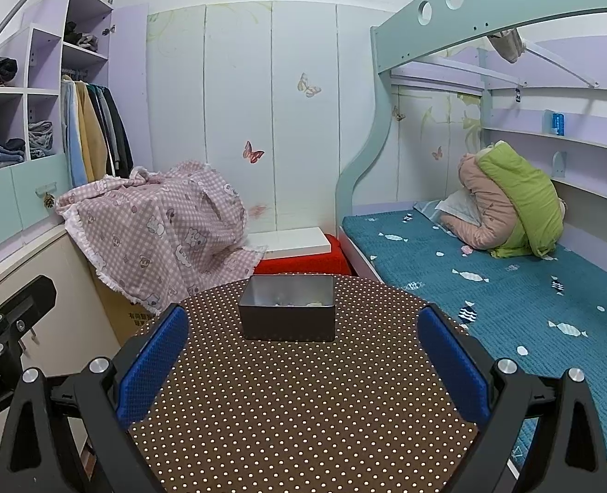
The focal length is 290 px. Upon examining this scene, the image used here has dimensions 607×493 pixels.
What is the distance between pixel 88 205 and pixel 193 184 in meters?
0.490

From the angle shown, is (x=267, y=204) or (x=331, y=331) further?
(x=267, y=204)

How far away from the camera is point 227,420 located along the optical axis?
289 millimetres

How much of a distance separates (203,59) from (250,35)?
11.99 inches

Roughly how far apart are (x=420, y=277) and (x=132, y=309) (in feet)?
3.966

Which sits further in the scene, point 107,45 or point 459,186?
point 459,186

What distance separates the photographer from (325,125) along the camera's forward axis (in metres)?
1.575

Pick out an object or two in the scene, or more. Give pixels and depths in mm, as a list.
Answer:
- round desk (303, 411): 303 mm
- dark rectangular metal tin (287, 309): 400 mm

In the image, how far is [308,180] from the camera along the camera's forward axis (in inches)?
66.60

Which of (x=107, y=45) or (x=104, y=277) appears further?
(x=107, y=45)

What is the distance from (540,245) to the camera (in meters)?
1.030

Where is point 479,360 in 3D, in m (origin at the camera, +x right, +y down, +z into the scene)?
(0.053, 0.035, 0.069)

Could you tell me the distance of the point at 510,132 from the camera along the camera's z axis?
4.630 feet

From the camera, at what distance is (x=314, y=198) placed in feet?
5.712

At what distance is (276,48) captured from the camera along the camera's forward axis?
135.1 cm

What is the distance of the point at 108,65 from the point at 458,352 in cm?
191.3

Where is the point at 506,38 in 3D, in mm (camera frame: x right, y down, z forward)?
(679, -669, 566)

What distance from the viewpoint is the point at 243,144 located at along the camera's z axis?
1552 mm
